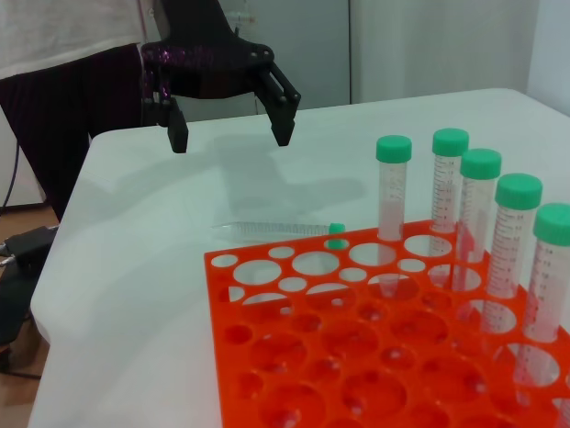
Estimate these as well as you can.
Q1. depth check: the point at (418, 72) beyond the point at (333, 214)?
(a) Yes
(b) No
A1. a

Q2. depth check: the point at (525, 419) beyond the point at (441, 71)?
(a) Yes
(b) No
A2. b

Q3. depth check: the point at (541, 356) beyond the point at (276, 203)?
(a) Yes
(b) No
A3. b

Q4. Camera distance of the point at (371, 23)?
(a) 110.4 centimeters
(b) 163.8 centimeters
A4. b

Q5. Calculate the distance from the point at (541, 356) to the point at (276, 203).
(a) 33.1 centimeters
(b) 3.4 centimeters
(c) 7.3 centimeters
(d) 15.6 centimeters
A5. a

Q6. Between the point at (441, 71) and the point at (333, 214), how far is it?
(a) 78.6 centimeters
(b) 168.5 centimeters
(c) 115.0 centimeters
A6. a

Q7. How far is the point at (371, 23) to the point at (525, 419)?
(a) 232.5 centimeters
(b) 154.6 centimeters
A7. b

